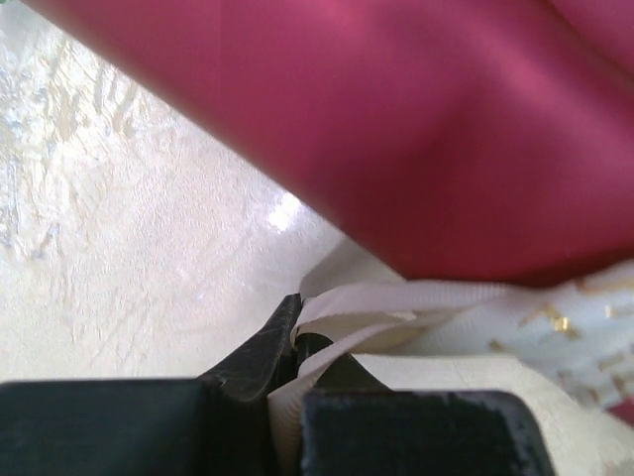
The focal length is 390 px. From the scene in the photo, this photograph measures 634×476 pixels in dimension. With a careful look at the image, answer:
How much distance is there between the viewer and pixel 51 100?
0.15m

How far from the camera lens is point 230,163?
14.4 cm

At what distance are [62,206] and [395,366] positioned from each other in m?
0.16

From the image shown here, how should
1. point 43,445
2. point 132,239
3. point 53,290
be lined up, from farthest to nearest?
point 53,290 → point 132,239 → point 43,445

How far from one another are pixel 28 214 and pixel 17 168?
2.1cm

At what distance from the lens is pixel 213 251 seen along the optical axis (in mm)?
159

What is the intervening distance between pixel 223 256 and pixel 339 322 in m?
0.07

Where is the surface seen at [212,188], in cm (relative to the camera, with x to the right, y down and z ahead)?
(-4.3, -2.0, 15.0)

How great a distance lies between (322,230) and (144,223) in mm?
77

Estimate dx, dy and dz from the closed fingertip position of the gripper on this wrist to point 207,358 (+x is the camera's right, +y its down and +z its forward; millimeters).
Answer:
(-46, 30, 31)

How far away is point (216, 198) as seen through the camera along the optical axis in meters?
0.15

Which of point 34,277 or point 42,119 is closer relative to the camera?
point 42,119

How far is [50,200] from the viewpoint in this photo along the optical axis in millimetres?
169

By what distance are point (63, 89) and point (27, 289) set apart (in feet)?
0.34

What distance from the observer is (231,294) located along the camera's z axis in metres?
0.16

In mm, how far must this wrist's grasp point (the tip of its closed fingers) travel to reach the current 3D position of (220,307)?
42

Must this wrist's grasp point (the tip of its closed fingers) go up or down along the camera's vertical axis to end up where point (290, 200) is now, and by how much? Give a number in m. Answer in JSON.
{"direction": "up", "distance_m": 0.039}

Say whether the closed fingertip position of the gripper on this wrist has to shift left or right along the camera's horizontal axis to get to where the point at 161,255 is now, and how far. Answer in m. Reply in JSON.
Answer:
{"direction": "left", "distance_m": 0.061}

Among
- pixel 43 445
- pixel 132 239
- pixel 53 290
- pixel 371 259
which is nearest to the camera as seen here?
pixel 43 445

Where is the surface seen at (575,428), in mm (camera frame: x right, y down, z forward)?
(98, 73, 149)

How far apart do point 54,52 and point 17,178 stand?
60mm

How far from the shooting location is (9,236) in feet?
0.60

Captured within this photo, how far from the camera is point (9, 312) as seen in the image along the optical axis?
0.20m

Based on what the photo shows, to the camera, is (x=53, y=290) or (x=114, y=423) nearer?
(x=114, y=423)

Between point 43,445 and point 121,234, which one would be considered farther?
point 121,234

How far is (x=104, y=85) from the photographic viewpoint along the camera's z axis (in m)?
0.14

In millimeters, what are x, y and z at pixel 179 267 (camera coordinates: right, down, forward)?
(-62, 11, 165)
